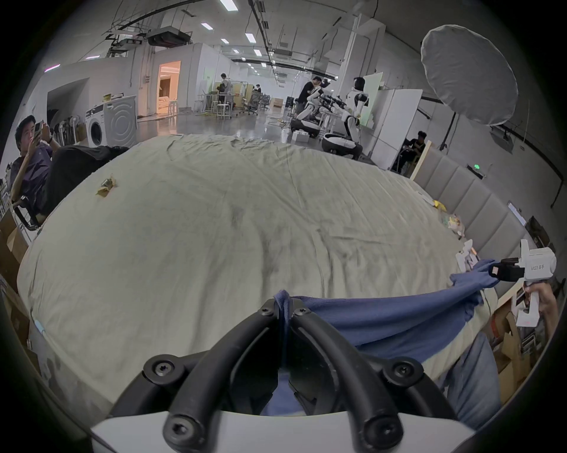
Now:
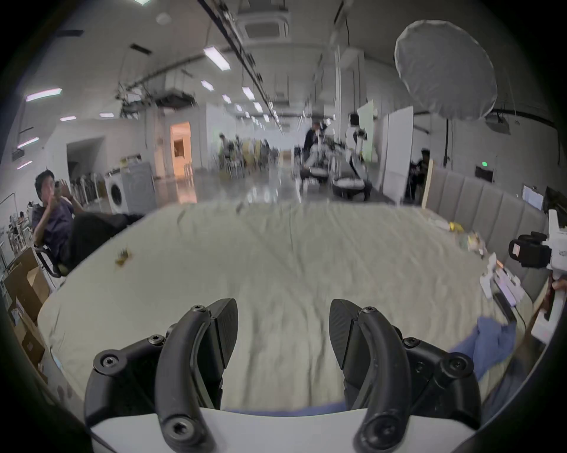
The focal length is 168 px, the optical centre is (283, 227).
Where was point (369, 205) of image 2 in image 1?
[361, 163]
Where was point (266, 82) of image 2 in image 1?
[272, 31]
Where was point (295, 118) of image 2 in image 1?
[294, 70]
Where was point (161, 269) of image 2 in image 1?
[153, 193]
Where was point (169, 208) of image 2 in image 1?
[156, 139]
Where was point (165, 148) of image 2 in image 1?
[151, 87]
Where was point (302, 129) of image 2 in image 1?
[299, 82]
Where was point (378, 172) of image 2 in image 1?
[371, 139]
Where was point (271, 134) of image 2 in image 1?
[265, 81]
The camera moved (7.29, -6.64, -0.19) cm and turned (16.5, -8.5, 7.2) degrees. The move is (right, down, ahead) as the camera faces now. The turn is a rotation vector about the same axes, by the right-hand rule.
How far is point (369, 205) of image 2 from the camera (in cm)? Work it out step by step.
Same point in image 1: (361, 163)
Lens distortion: too large to triangulate
Depth ≈ 100.6 cm
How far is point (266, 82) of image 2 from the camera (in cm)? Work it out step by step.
Same point in image 1: (272, 31)
Lens distortion: too large to triangulate
Depth ≈ 553.0 cm
